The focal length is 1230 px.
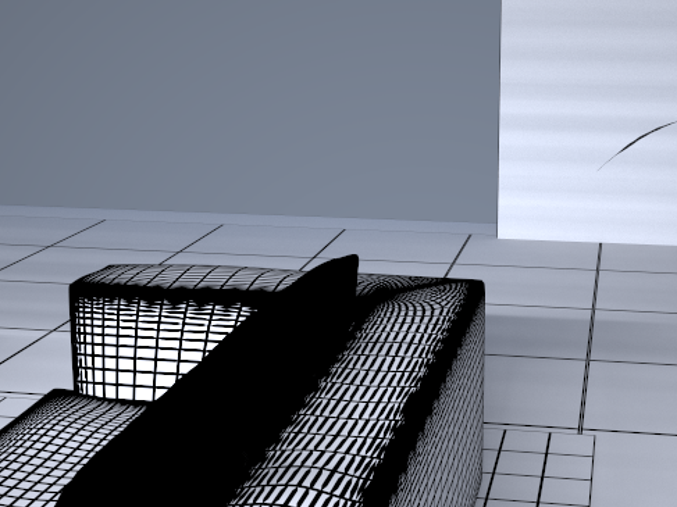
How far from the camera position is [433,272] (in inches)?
196

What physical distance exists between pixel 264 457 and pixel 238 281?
970 mm

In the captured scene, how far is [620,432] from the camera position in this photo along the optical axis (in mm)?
3254

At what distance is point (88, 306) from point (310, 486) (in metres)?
1.20

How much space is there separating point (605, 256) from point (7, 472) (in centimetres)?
344

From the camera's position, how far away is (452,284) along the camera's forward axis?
8.65 ft

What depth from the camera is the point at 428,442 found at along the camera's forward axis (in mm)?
1946

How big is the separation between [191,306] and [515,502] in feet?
2.91

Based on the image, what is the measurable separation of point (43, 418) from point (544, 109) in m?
3.39

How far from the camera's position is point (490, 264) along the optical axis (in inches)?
201

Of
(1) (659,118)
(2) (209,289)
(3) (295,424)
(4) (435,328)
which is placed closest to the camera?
(3) (295,424)

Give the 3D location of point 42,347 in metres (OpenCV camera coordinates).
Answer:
(-0.96, 0.31, 4.08)

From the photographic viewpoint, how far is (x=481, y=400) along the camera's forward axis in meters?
2.68

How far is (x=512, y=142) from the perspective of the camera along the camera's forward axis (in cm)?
549

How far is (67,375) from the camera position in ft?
12.5

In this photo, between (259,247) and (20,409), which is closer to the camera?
(20,409)

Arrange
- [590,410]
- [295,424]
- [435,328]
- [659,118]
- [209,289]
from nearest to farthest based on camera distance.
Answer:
[295,424], [435,328], [209,289], [590,410], [659,118]

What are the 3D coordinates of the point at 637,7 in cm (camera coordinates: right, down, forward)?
(130, -107, 523)

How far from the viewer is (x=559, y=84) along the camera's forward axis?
5.38 metres

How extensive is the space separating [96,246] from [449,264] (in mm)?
1594

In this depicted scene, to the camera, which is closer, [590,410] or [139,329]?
[139,329]

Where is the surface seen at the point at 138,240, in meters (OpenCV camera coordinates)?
(-0.90, -0.06, 5.63)

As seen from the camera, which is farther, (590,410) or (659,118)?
(659,118)
